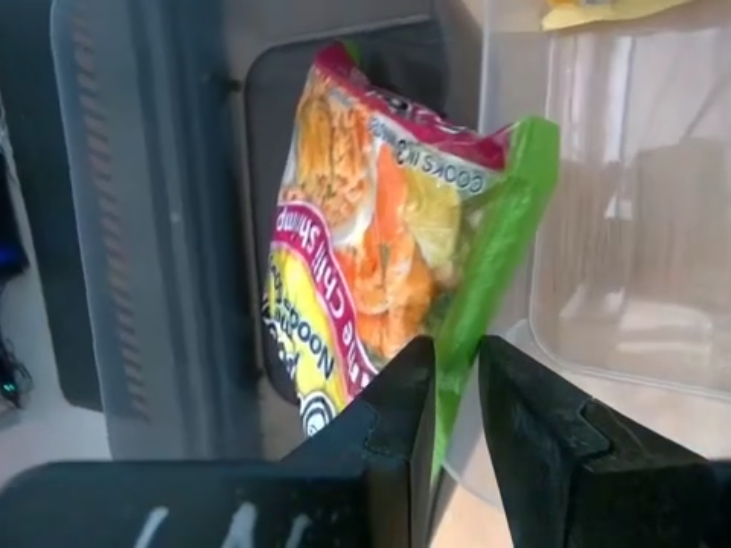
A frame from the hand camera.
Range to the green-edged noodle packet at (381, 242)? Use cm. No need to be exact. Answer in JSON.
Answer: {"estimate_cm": 11}
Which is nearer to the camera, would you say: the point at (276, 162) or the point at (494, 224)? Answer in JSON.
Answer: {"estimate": "point at (494, 224)"}
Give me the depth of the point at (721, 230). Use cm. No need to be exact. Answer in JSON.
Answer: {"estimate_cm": 15}
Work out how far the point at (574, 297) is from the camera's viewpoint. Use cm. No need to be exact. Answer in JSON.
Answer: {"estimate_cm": 18}
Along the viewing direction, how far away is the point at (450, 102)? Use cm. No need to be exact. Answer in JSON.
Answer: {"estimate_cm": 18}
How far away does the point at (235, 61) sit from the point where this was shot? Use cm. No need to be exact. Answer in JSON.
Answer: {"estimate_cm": 23}
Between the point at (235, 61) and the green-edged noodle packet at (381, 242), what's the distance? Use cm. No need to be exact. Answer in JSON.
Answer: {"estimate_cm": 16}
